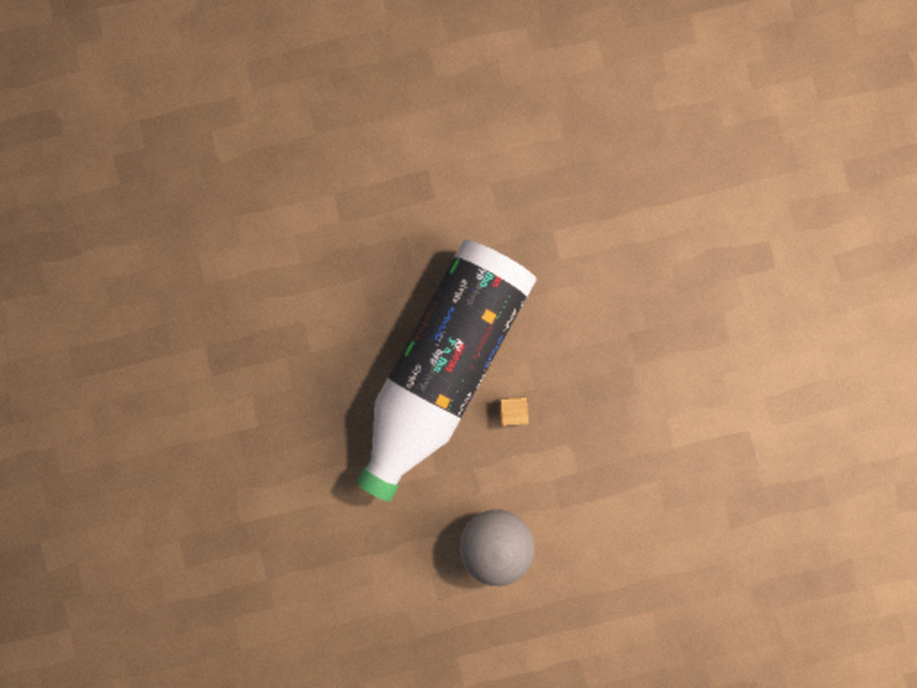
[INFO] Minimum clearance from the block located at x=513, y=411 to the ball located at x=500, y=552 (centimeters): 6
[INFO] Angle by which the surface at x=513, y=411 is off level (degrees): 1
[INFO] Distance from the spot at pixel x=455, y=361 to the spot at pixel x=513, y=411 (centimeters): 7
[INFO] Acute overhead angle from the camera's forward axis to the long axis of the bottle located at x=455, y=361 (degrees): 27
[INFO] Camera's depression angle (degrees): 88
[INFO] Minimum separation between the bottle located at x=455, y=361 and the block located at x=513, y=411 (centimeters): 2
